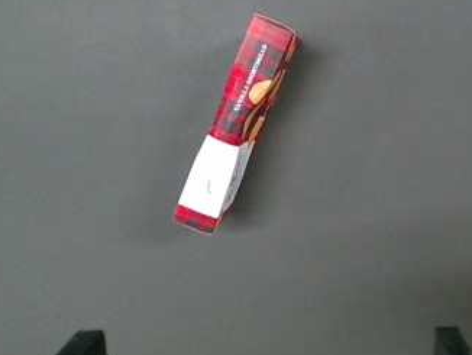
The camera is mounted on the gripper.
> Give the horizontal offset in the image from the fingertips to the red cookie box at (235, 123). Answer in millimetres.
Should be 53 mm to the left.
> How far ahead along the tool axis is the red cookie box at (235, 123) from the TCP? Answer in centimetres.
Approx. 36.8 cm.
